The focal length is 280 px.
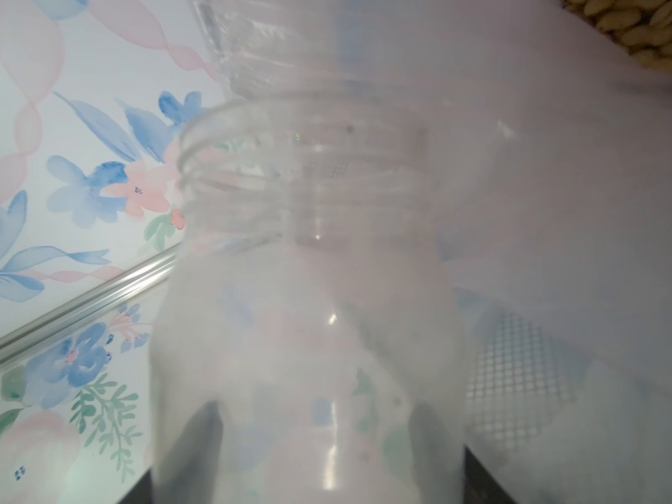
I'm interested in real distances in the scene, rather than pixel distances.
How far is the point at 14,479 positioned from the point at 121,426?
0.147m

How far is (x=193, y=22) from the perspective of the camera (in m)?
0.349

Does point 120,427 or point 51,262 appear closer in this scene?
point 120,427

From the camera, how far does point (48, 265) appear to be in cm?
42.6

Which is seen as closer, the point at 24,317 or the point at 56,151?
the point at 56,151

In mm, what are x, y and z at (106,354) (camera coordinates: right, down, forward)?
(-389, 162, 449)

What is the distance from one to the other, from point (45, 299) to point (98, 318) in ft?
0.277

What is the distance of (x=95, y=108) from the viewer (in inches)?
13.58

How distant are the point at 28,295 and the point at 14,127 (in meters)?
0.275

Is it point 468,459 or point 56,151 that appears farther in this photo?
point 56,151

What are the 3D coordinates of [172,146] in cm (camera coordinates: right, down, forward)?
(-25.5, -15.3, 42.4)

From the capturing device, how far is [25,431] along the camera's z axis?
38.5 cm

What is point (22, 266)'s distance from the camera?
0.406 metres

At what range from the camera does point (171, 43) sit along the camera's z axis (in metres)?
0.350

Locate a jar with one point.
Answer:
(311, 262)

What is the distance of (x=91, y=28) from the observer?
30.2cm

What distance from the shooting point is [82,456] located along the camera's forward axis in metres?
0.363

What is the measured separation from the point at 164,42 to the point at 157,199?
0.219 m
